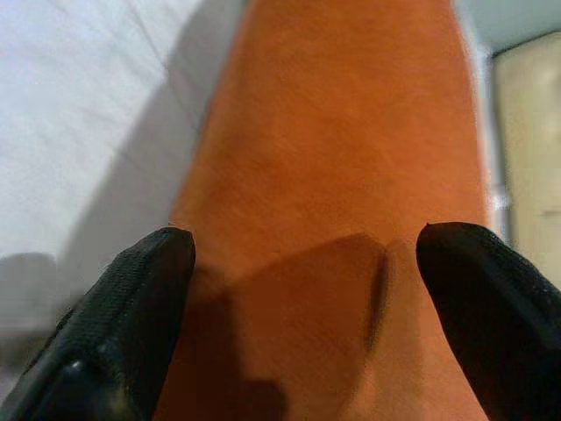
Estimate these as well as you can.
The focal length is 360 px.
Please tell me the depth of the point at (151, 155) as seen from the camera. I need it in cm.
About 14.6 cm.
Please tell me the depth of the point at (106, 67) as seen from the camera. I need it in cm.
About 14.1 cm.
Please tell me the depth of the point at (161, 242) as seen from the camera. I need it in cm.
About 8.5 cm.
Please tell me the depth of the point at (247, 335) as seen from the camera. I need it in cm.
About 9.5 cm.
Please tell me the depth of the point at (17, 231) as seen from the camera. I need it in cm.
About 11.3 cm.
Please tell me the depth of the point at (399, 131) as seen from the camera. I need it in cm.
About 13.1 cm.
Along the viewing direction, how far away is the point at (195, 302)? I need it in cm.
About 10.0 cm.
